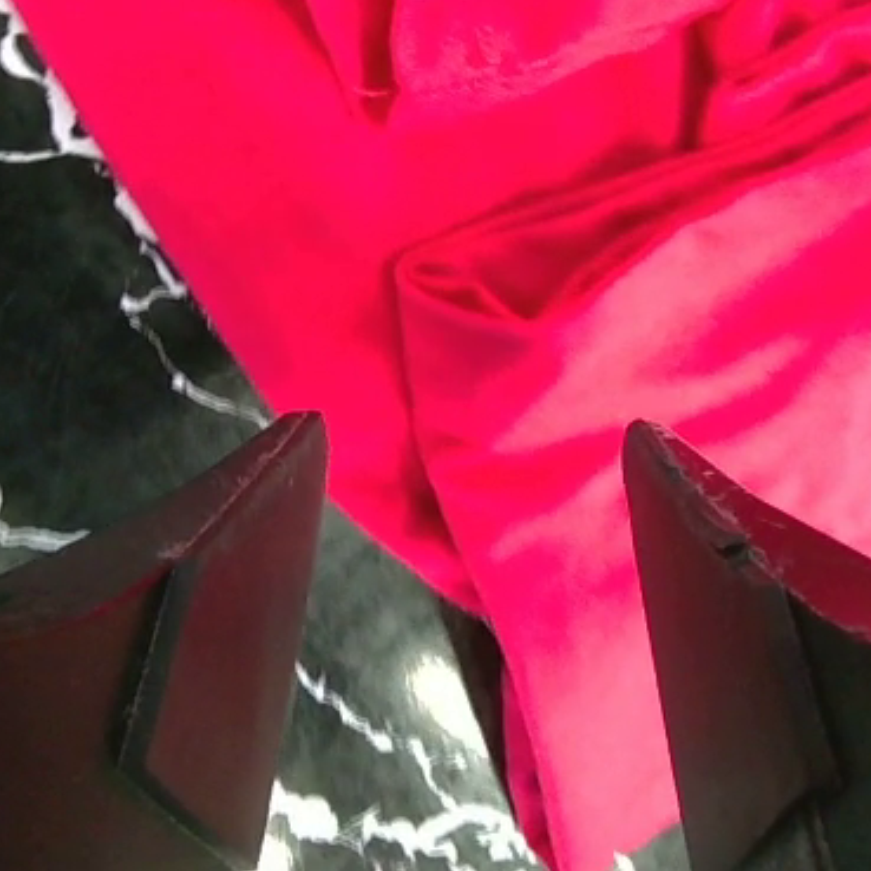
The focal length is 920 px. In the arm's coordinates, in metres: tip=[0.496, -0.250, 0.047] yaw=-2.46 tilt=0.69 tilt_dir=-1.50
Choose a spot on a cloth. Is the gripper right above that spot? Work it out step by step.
Cloth: at (789, 67)
Where the gripper would land: (431, 402)
Gap right in the picture ≈ 0.066 m
Gap up in the picture ≈ 0.057 m
Picture right, in the arm's axes = (cos(yaw), sin(yaw)) = (cos(-2.46), sin(-2.46)) = (-0.777, -0.630)
Picture up, in the arm's axes = (-sin(yaw), cos(yaw)) = (0.630, -0.777)
Move = gap right * picture right + gap up * picture up = 0.066 * (-0.777, -0.630) + 0.057 * (0.630, -0.777) = (-0.015, -0.086) m
Target = tip + move = (0.496, -0.250) + (-0.015, -0.086) = (0.481, -0.336) m
Distance to move = sqrt((-0.015)^2 + (-0.086)^2) = 0.087 m
Lined up (within 0.02 m)? 0.087 >= 0.02, so no
